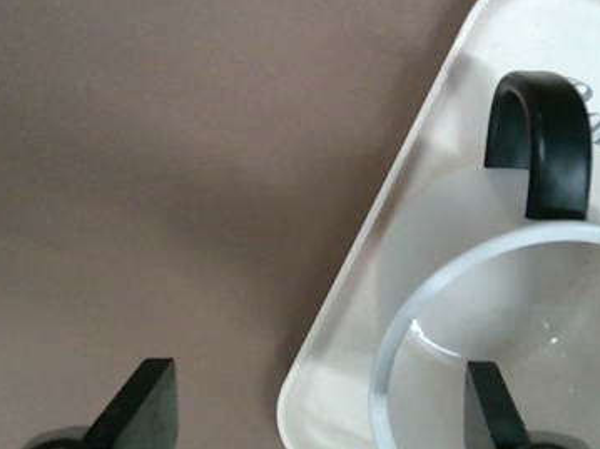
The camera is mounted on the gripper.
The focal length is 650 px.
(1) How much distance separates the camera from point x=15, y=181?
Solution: 25 cm.
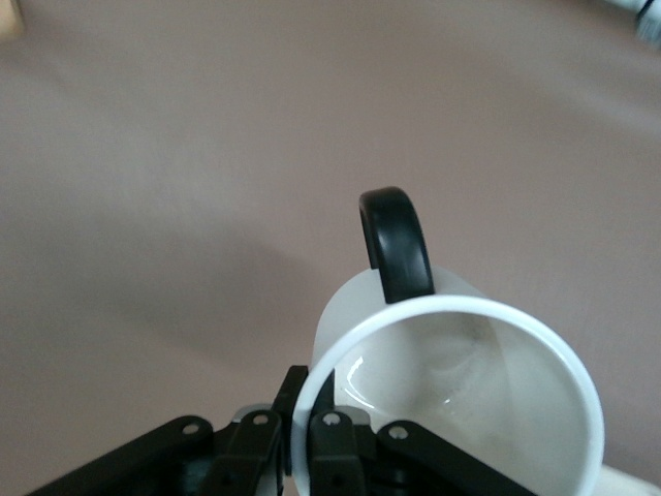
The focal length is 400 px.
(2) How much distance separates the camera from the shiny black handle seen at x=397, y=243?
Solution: 12 cm.
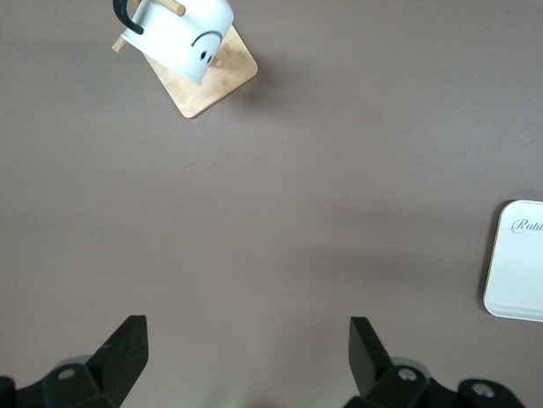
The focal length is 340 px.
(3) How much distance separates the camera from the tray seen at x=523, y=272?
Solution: 63 cm.
